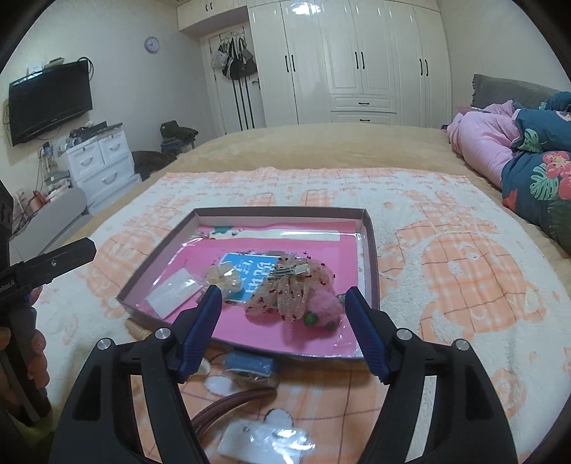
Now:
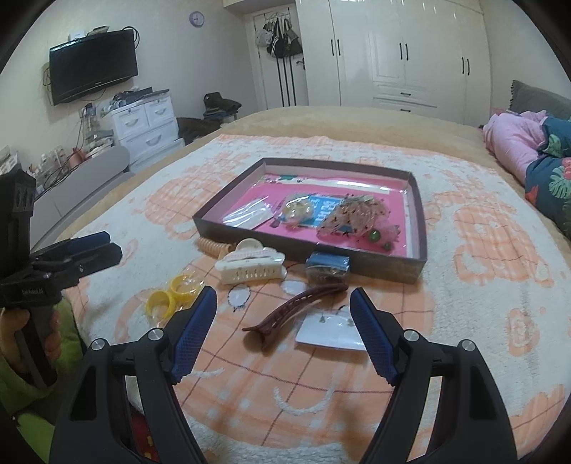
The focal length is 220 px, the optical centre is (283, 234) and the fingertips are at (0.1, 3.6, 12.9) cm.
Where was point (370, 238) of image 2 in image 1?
[306, 322]
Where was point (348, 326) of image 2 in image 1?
[276, 438]
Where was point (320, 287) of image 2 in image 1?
[240, 395]
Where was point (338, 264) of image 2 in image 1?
[259, 368]
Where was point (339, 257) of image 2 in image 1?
[260, 359]
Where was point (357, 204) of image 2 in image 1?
[287, 278]
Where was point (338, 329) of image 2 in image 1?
[264, 442]
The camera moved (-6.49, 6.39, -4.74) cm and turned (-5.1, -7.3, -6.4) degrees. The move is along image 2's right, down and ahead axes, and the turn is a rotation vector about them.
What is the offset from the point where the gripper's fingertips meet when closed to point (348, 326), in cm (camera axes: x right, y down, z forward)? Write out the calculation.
Same point in image 1: (276, 438)
Lens distortion: too large to triangulate
Estimated depth ~ 17.3 cm
Right of the camera ~ 5.7 cm
Down from the camera ~ 7.9 cm
Offset = (right, down, depth) - fingertips = (5.7, 7.9, 17.3) - (0.1, 3.6, 12.9) = (5.6, 4.3, 4.4) cm
Is that point where the fingertips would close? no
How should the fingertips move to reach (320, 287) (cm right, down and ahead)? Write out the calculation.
Same point in image 1: (240, 395)
Lens distortion: too large to triangulate
Estimated depth ~ 20.4 cm
Right of the camera ~ 3.6 cm
Down from the camera ~ 5.0 cm
Offset = (right, down, depth) - fingertips = (3.6, 5.0, 20.4) - (0.1, 3.6, 12.9) = (3.5, 1.4, 7.5) cm
Is that point where the fingertips would close? no
